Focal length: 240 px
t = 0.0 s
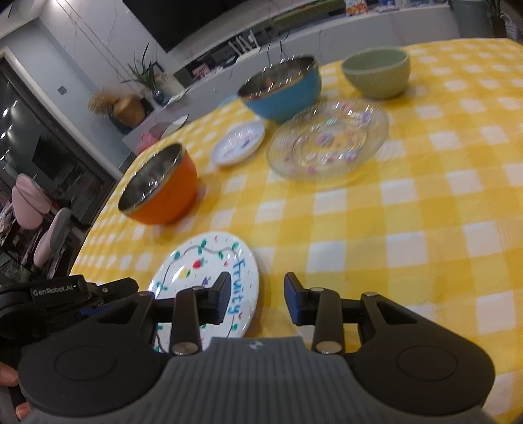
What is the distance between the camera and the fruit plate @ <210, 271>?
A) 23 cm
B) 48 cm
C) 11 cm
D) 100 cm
A)
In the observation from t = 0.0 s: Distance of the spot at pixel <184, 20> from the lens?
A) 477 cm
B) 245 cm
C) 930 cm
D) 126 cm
D)
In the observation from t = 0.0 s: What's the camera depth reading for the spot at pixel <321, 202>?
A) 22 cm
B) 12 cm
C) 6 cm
A)
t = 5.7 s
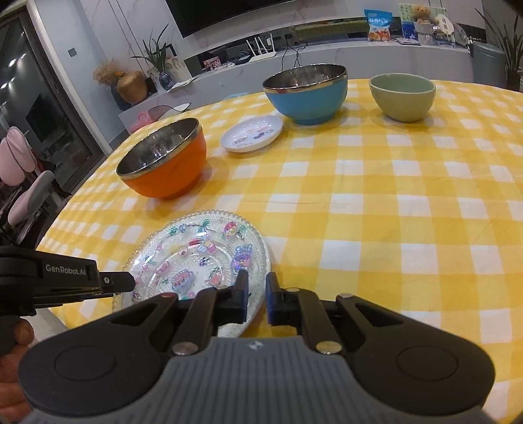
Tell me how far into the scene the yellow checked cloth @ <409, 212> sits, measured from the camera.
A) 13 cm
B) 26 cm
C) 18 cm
C)
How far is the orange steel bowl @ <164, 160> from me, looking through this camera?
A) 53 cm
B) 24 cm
B)
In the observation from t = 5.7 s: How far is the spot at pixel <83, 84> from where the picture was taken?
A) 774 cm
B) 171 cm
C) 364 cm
B)
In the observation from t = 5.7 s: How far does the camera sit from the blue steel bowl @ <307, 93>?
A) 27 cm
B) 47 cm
A)
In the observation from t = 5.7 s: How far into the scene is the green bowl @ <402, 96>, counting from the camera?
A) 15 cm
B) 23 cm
B)
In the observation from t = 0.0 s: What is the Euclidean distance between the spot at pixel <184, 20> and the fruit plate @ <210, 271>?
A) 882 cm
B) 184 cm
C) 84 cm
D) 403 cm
B)
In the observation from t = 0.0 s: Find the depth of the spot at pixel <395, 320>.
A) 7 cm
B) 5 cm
A)
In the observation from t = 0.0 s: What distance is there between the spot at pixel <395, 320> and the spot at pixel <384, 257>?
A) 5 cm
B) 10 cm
B)
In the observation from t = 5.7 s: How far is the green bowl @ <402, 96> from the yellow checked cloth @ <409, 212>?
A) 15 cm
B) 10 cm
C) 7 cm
A)
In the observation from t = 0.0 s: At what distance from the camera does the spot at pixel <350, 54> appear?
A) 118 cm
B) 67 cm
A)
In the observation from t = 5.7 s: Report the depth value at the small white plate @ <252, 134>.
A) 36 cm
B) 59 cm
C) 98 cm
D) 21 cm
A)
